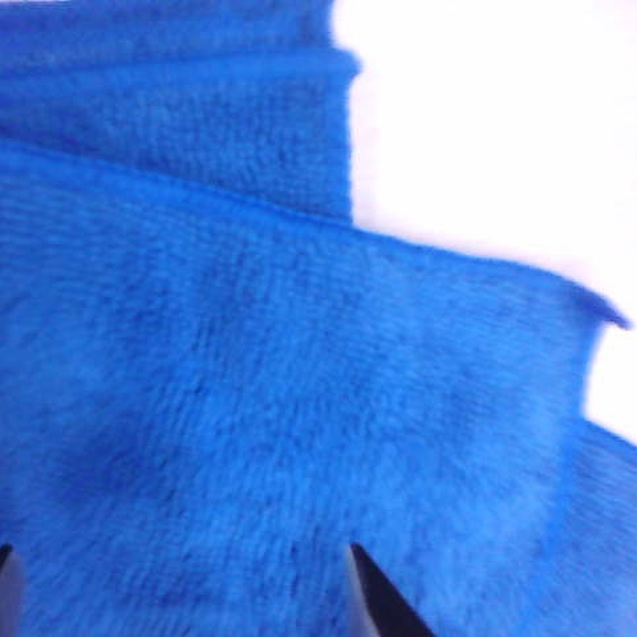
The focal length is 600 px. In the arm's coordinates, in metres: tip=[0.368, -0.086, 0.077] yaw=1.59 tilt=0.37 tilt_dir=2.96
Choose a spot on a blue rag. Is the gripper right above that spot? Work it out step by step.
Blue rag: pixel (147, 374)
Spot straight below the gripper: (187, 483)
Error right in the picture ≈ -0.008 m
Error up in the picture ≈ 0.021 m
Picture right, in the arm's axes = (cos(yaw), sin(yaw)) = (cos(1.59), sin(1.59)) = (-0.019, 1.000)
Picture up, in the arm's axes = (-sin(yaw), cos(yaw)) = (-1.000, -0.019)
Move = error right × picture right + error up × picture up = -0.008 × (-0.019, 1.000) + 0.021 × (-1.000, -0.019) = (-0.021, -0.008) m
Goal = tip + move = (0.368, -0.086) + (-0.021, -0.008) = (0.347, -0.094) m
Distance to move = √((-0.021)² + (-0.008)²) = 0.022 m
Lined up (within 0.02 m)? 0.022 ≥ 0.02, so no
